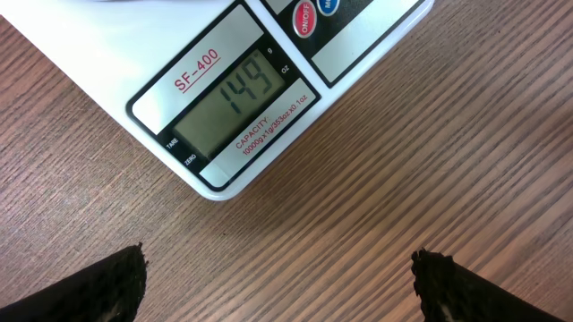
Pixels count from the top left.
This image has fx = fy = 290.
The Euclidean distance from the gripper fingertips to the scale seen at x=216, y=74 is 83 millimetres.
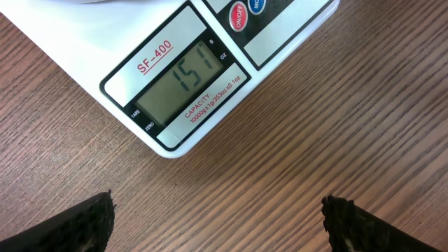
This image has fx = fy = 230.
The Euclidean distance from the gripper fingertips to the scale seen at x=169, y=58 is 83 millimetres.
